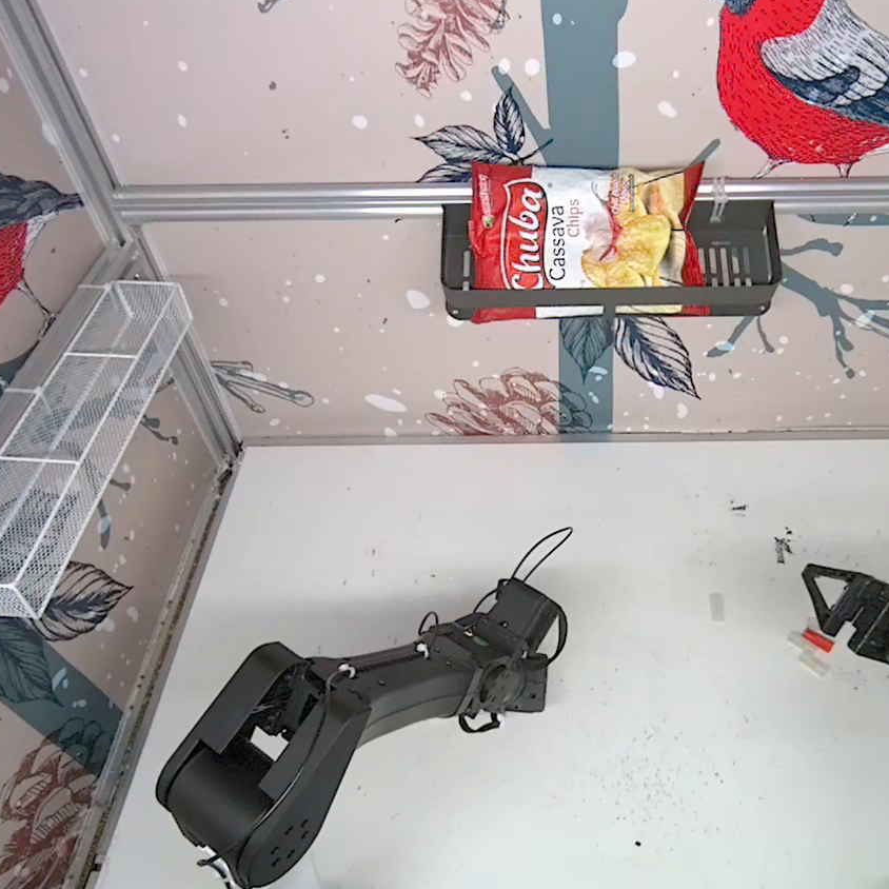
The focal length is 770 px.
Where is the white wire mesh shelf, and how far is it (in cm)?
(47, 477), 77.0 cm
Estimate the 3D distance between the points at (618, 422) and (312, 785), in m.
0.889
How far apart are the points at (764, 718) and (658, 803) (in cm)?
17.5
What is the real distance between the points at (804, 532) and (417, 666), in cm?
69.8
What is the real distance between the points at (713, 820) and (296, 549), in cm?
67.6
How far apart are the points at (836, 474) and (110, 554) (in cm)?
103.6
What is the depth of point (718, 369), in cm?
119.1
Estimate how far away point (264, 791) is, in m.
0.482
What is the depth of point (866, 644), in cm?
68.8
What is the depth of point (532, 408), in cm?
123.7
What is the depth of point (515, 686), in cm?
73.5
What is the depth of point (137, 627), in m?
1.033
